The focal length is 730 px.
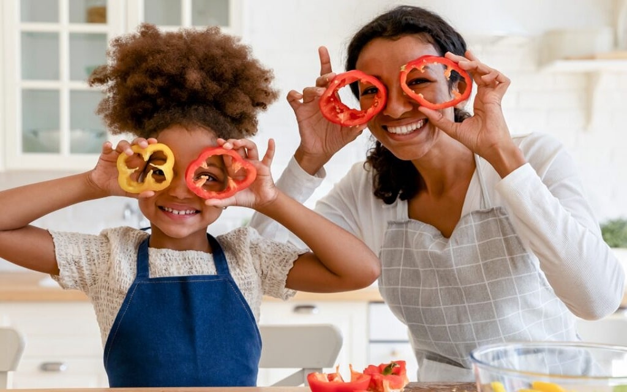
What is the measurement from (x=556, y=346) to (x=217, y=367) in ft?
2.02

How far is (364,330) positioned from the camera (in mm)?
2711

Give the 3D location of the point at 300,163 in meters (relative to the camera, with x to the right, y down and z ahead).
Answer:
(-0.03, -0.07, 1.62)

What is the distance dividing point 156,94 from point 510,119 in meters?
2.31

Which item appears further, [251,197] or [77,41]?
[77,41]

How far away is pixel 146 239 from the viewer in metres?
1.44

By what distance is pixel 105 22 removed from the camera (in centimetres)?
297

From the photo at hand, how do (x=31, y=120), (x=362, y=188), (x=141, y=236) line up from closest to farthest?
(x=141, y=236)
(x=362, y=188)
(x=31, y=120)

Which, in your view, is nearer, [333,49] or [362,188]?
[362,188]

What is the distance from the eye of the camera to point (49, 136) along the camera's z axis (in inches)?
117

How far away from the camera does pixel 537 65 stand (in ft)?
11.0

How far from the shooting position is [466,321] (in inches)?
61.1

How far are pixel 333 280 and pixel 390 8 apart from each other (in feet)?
2.29

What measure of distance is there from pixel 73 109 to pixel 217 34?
175 centimetres

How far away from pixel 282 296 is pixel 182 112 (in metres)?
0.41

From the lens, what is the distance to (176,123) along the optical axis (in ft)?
4.38

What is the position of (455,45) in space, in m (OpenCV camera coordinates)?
(0.30, -0.32, 1.56)

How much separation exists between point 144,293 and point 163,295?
0.03 metres

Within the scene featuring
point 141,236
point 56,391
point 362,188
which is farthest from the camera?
point 362,188

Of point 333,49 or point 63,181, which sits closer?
point 63,181

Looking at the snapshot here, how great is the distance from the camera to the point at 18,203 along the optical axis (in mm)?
1303

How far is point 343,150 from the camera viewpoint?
10.8ft

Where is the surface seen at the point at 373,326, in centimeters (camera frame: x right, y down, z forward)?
(22, 48, 271)
